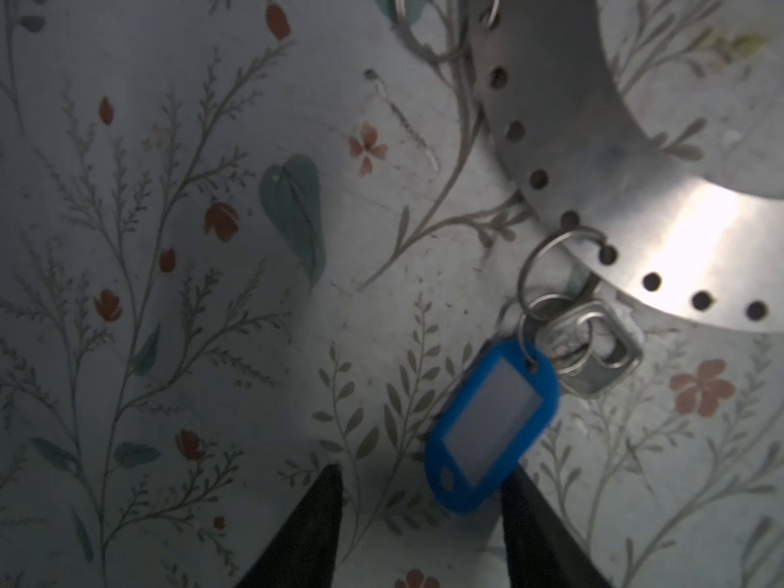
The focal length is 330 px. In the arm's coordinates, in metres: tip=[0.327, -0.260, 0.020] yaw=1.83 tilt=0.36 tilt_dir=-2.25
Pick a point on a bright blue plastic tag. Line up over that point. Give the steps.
Bright blue plastic tag: at (502, 411)
Spot straight below the gripper: (419, 477)
Gap right in the image ~ 0.023 m
Gap up in the image ~ 0.024 m
Image right, in the arm's axes = (cos(yaw), sin(yaw)) = (cos(1.83), sin(1.83)) = (-0.256, 0.967)
Image up, in the arm's axes = (-sin(yaw), cos(yaw)) = (-0.967, -0.256)
Move = gap right * image right + gap up * image up = 0.023 * (-0.256, 0.967) + 0.024 * (-0.967, -0.256) = (-0.029, 0.016) m
New position = tip + move = (0.327, -0.260) + (-0.029, 0.016) = (0.298, -0.244) m
Distance to move = sqrt((-0.029)**2 + 0.016**2) = 0.033 m
Lined up before the move (within 0.02 m)? 0.033 >= 0.02, so no
